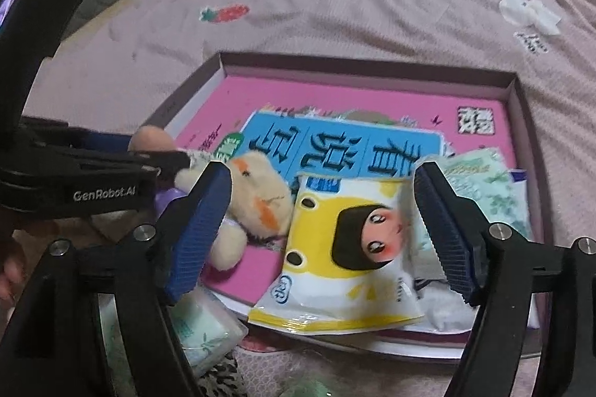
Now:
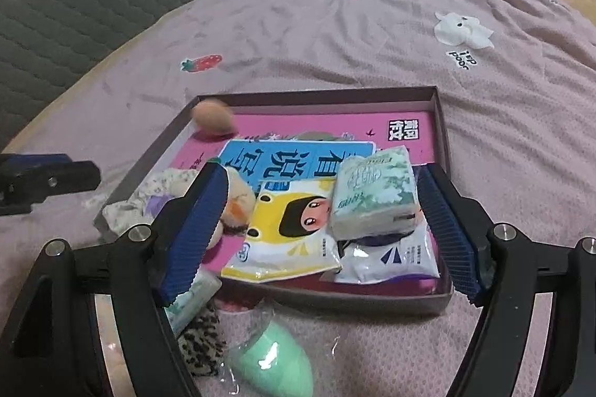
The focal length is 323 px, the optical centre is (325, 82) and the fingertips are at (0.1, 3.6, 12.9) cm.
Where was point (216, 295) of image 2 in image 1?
[239, 342]
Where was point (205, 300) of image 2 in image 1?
[225, 352]
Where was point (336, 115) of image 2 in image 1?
[393, 92]
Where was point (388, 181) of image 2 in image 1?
[493, 203]
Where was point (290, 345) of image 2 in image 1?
out of view
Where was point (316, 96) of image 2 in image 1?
[367, 66]
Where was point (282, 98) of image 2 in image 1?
[324, 65]
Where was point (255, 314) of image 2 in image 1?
[288, 360]
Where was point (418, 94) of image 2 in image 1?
[492, 79]
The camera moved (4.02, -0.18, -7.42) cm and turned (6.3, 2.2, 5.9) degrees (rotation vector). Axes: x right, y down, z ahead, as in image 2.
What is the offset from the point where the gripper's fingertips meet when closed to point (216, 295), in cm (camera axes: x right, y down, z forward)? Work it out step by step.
In image 1: (239, 342)
Lens distortion: too large to triangulate
Depth ~ 19.6 cm
Right of the camera ~ -8.2 cm
Down from the camera ~ 16.1 cm
From the fingertips = (right, down, depth) - fingertips = (-8.2, 16.1, 19.6) - (0.1, 3.6, 12.9) = (-8.3, 12.5, 6.7) cm
Between the fingers? no
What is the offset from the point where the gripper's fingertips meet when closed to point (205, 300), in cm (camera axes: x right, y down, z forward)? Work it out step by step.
In image 1: (225, 352)
Lens distortion: too large to triangulate
Depth ~ 15.6 cm
Right of the camera ~ -7.4 cm
Down from the camera ~ 13.5 cm
From the fingertips = (right, down, depth) - fingertips = (-7.4, 13.5, 15.6) - (0.1, 3.6, 12.9) = (-7.5, 9.9, 2.7) cm
Between the fingers? no
